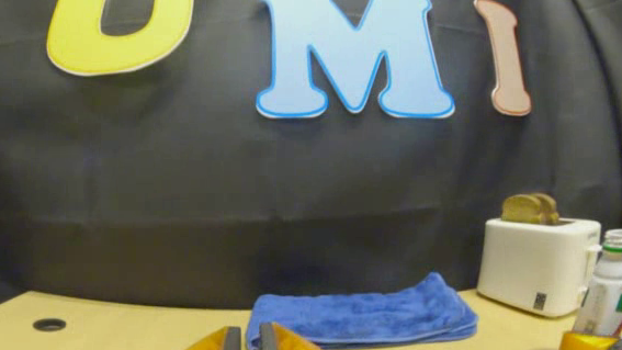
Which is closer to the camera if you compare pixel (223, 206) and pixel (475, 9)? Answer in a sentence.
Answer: That's pixel (223, 206).
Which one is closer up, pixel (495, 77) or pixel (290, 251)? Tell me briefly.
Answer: Closer: pixel (290, 251)
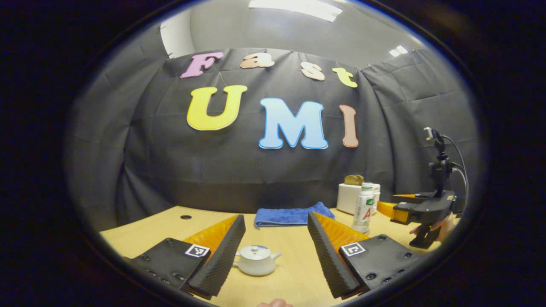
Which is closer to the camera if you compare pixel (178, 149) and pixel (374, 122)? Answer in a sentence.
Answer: That's pixel (178, 149).
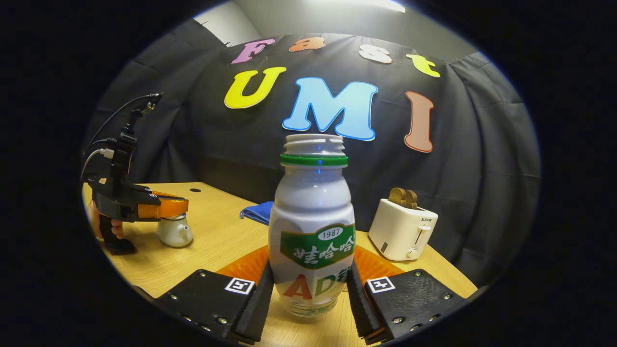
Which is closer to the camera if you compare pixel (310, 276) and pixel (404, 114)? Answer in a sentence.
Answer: That's pixel (310, 276).
